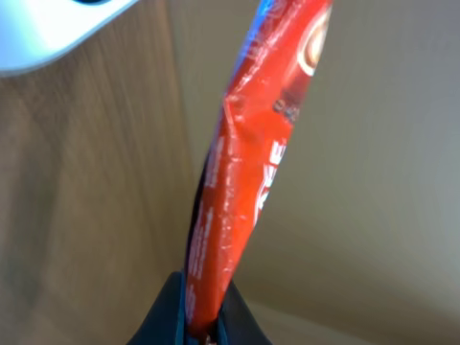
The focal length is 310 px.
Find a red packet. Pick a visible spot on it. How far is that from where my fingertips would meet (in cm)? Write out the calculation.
Where the fingertips would meet: at (199, 285), depth ≈ 9.5 cm
Red packet: at (283, 48), depth ≈ 6.8 cm
Ahead = object depth − fingertip depth = 6.8 − 9.5 = -2.7 cm
Right of the fingertips ≈ 1.8 cm
Down from the fingertips ≈ -6.2 cm
Total distance = √(ahead² + right² + down²) = √((-2.7)² + 1.8² + (-6.2)²) = 7.0 cm
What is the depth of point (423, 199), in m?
0.32
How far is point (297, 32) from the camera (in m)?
0.07
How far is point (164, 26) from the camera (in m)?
0.28
